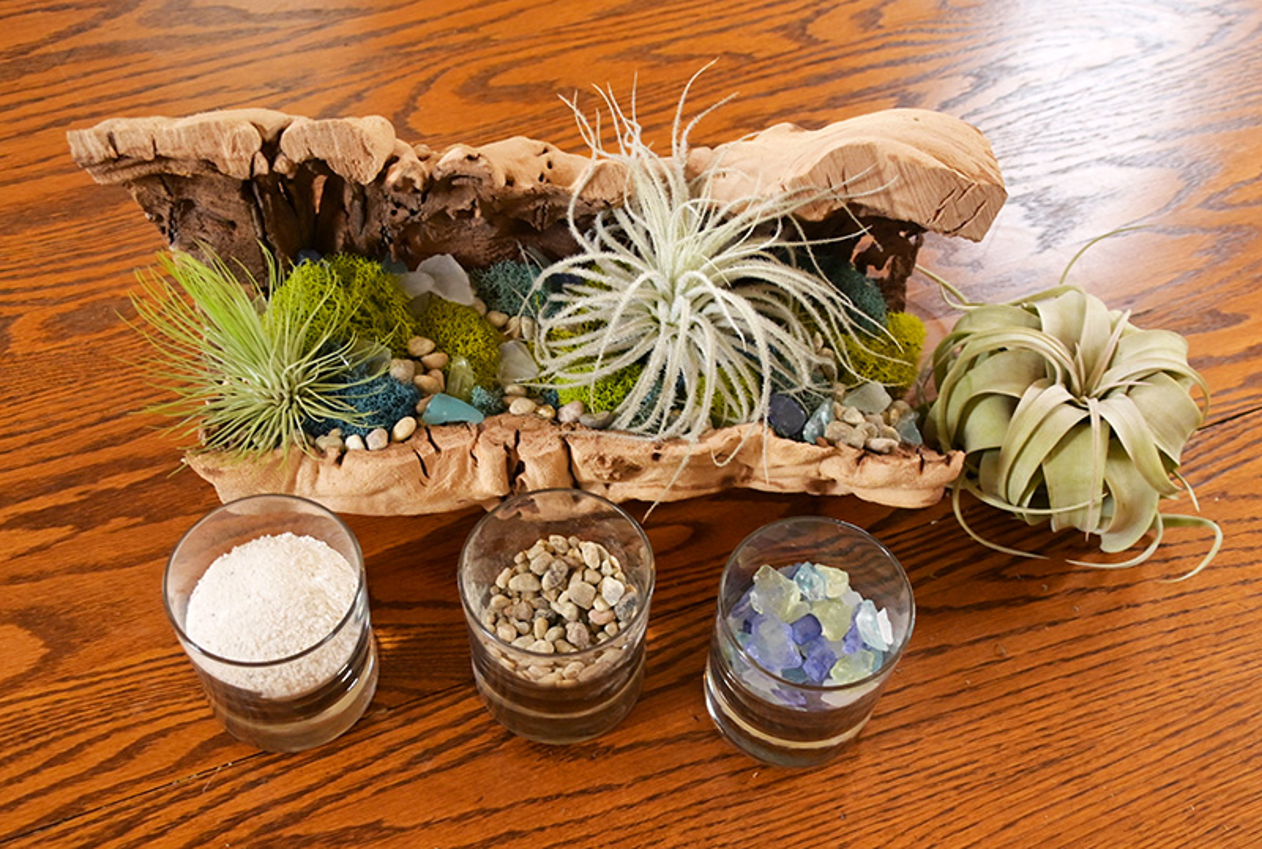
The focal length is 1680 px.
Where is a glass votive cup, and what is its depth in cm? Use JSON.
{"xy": [289, 679], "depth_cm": 66.0}
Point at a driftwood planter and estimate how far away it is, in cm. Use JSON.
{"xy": [518, 210], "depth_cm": 73.9}
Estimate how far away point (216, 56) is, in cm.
90.7
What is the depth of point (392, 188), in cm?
71.1
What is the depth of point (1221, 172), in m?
0.898
